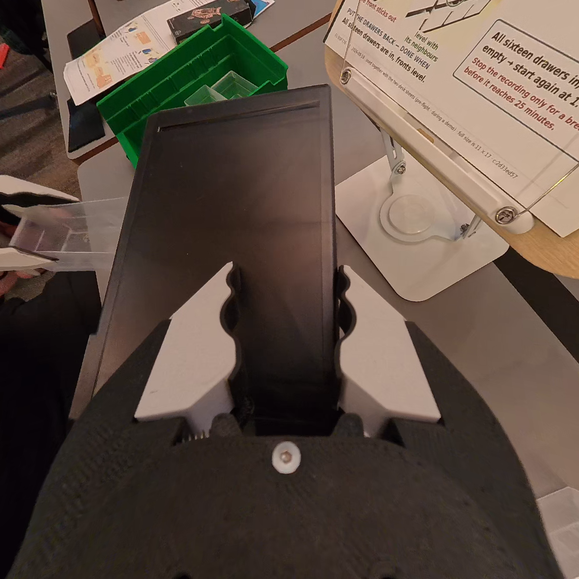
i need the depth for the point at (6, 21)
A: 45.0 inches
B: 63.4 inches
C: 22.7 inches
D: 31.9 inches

A: 45.0 inches

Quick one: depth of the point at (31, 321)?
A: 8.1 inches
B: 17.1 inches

B: 17.1 inches

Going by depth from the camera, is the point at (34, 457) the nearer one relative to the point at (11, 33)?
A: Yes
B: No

A: Yes

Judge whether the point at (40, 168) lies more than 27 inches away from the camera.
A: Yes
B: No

A: Yes

